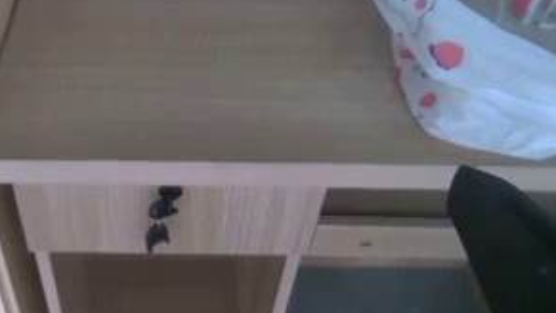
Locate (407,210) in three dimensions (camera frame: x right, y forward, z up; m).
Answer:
(0.128, 0.671, -0.057)

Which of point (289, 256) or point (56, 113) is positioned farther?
point (289, 256)

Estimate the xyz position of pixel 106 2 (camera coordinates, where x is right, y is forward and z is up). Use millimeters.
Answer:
(-191, 698, 172)

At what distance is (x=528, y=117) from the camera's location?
0.58 meters

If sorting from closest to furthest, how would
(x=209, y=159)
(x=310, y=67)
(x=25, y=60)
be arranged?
(x=209, y=159) < (x=25, y=60) < (x=310, y=67)

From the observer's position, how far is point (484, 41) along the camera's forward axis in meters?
0.56

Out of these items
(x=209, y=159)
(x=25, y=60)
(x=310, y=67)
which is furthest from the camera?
(x=310, y=67)

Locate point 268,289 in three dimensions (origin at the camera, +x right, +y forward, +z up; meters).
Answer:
(-0.012, 0.797, -0.169)

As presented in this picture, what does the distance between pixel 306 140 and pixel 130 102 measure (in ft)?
0.54

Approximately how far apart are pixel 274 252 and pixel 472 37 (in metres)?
0.27

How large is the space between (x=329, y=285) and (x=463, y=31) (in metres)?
0.80

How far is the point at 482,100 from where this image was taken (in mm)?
580

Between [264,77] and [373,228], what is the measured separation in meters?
0.18

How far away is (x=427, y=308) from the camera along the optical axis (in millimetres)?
1288

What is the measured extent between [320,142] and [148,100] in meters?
0.16

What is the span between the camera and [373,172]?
57.5cm

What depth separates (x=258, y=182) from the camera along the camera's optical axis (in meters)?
0.56

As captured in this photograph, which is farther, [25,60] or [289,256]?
[289,256]

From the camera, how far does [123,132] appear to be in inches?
21.77

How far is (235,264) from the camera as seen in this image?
1.10 meters

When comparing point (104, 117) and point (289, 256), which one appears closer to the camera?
point (104, 117)

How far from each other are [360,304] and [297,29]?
2.349 ft

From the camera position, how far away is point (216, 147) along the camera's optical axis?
55.7 centimetres
